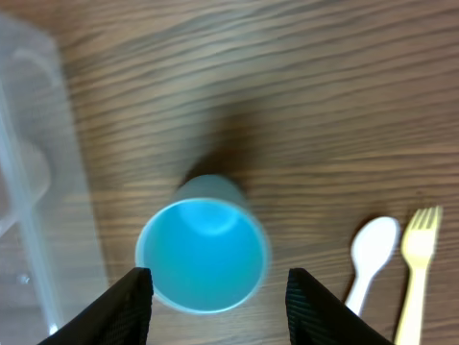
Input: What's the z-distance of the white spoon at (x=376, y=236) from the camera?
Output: 251 millimeters
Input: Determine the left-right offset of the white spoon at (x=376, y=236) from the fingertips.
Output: right by 132 millimeters
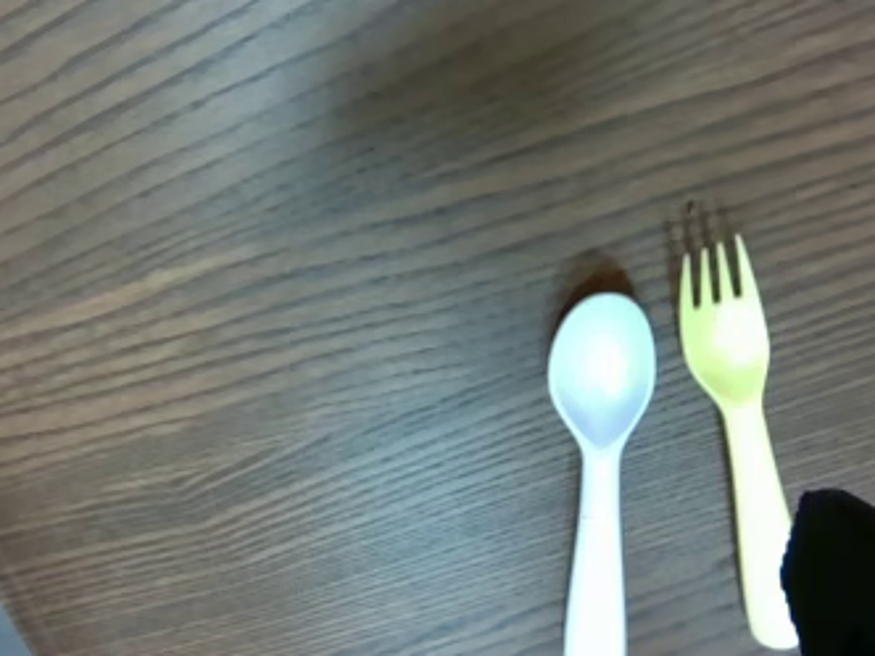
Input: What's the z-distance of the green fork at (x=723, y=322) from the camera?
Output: 258 millimeters
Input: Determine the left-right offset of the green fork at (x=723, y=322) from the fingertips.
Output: right by 107 millimeters
